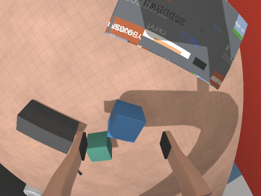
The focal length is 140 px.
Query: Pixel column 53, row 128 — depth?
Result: roughly 158 millimeters
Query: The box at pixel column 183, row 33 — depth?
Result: roughly 63 millimeters
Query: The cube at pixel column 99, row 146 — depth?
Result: roughly 184 millimeters
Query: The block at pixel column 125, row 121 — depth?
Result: roughly 160 millimeters
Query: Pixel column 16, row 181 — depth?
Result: roughly 328 millimeters
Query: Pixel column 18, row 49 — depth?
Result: roughly 136 millimeters
